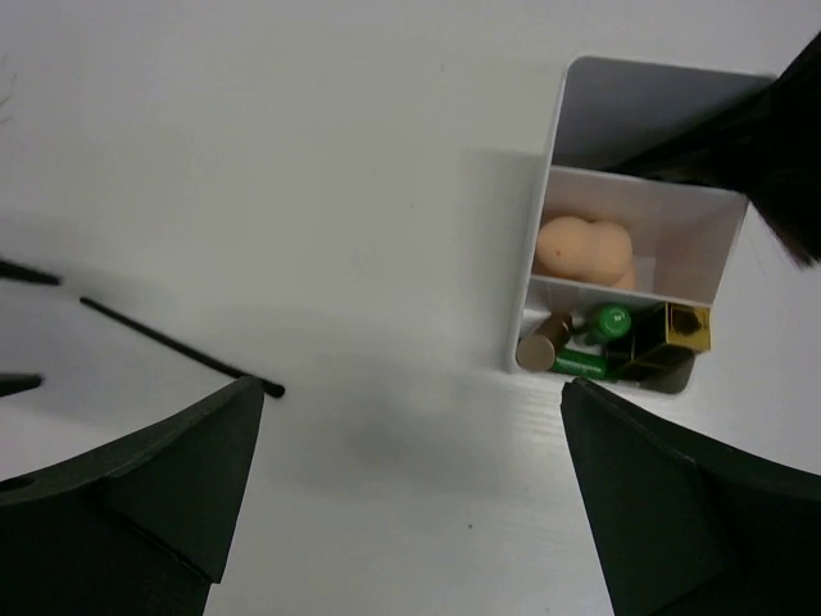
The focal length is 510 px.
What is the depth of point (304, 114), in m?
0.388
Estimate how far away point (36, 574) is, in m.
0.061
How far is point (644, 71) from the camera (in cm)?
23.2
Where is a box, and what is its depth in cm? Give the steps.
Position in the image: (620, 108)
Endpoints: (533, 202), (734, 242)
Apparent span = sqrt((734 - 533)^2 + (242 - 202)^2) = 205 px
Actual span: about 9.9 cm
Depth = focal length * actual span / apparent span = 510 * 9.9 / 205 = 24.6 cm
